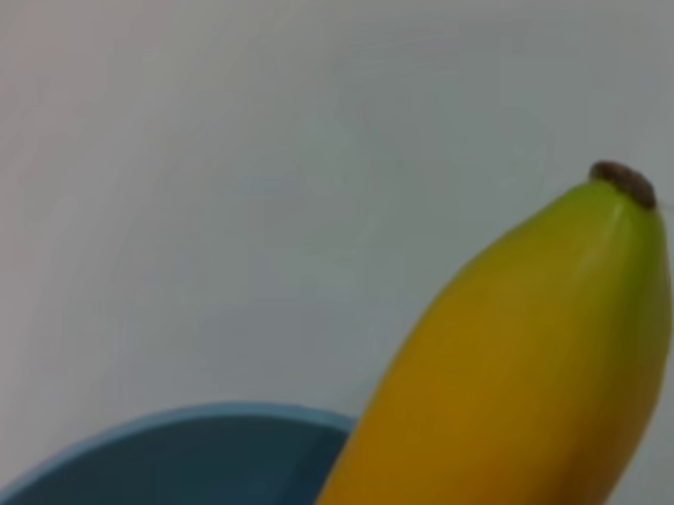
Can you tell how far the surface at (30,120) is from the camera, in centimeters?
The camera is 36.8 cm from the surface at (30,120).
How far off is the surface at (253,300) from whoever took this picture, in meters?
The depth is 0.297 m.
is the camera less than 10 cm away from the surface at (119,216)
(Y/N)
N.
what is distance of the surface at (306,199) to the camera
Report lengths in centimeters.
31.1 cm or so.
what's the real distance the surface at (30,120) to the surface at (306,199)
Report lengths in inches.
Around 4.8 in, point to point.
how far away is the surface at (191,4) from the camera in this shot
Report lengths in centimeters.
About 37.7 cm from the camera.
